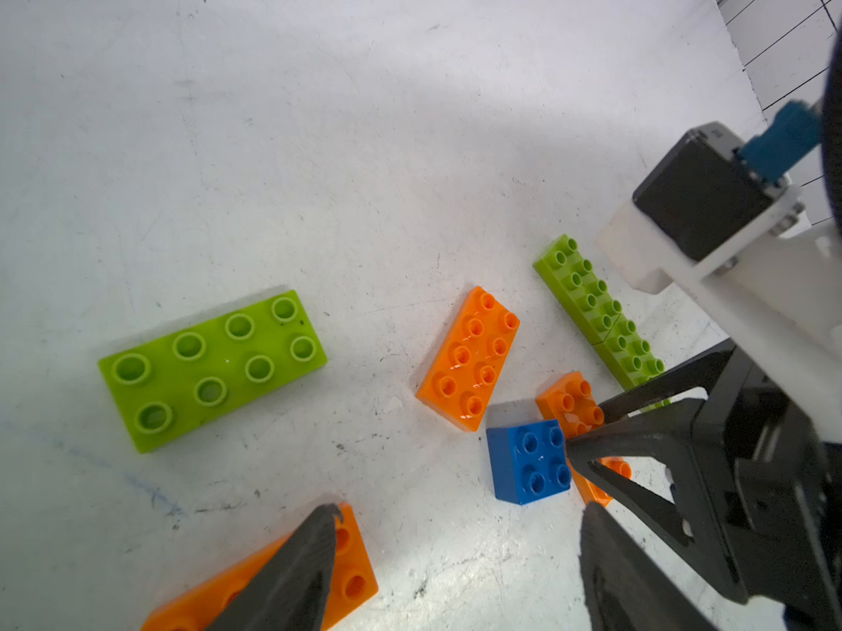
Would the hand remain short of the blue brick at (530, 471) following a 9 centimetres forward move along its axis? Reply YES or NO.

NO

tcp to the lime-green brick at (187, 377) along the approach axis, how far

~3.5 centimetres

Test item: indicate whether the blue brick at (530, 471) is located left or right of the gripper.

right

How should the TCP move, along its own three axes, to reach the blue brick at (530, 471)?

right by 4.2 centimetres, down by 4.4 centimetres and forward by 5.2 centimetres

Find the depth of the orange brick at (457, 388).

~16.5 centimetres

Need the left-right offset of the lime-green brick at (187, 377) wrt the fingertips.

left by 8.4 centimetres

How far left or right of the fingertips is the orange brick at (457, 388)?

right by 0.8 centimetres

